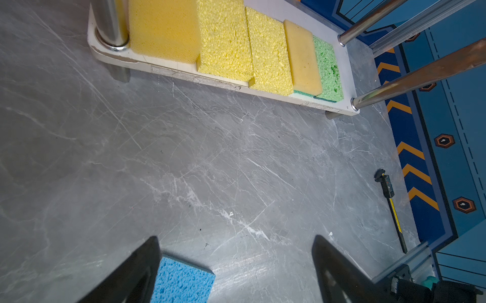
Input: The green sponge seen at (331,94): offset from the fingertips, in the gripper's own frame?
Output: 18.2 cm right, 3.1 cm up, 26.4 cm forward
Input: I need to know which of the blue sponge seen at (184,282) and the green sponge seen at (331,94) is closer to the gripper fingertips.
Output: the blue sponge
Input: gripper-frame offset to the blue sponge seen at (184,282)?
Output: 6.1 cm left, 14.2 cm down, 5.6 cm forward
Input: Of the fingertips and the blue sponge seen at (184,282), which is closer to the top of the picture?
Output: the fingertips
